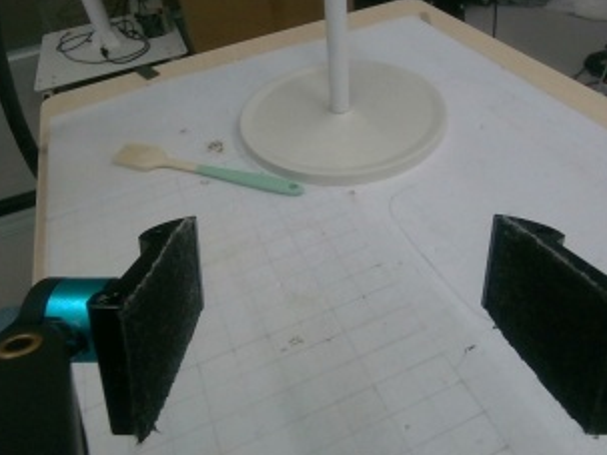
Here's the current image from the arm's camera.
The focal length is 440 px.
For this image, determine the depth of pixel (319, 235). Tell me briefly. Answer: Maybe 34.4 cm.
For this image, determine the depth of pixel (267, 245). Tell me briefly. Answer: Maybe 34.2 cm.
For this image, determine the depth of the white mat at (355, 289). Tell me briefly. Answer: Maybe 30.5 cm.
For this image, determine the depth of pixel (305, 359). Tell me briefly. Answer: Maybe 27.2 cm.
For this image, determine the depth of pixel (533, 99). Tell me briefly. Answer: Maybe 44.7 cm.
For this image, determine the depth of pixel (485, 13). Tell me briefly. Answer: Maybe 214.7 cm.
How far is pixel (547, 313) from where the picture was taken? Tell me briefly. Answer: 8.2 cm from the camera.
